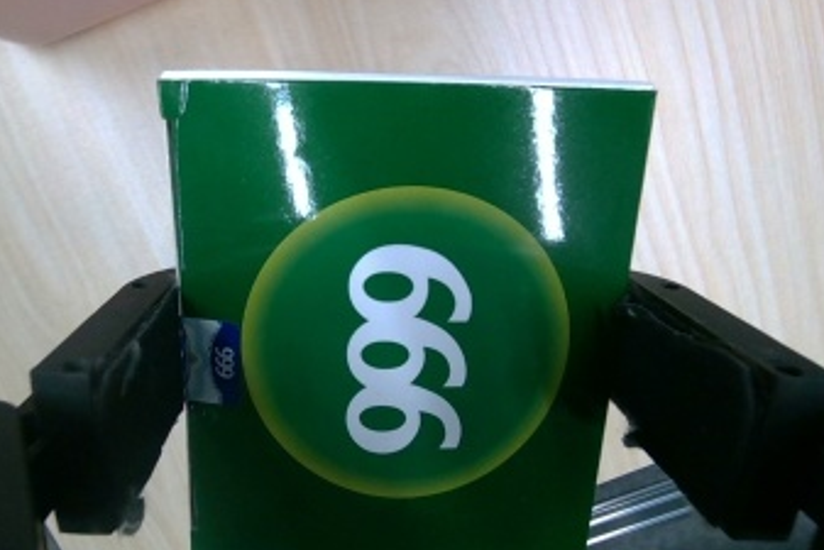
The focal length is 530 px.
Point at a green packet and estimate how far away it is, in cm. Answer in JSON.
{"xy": [407, 209], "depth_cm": 7.8}
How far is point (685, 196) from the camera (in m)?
0.249
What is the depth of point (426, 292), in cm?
8.1
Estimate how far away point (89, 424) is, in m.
0.063
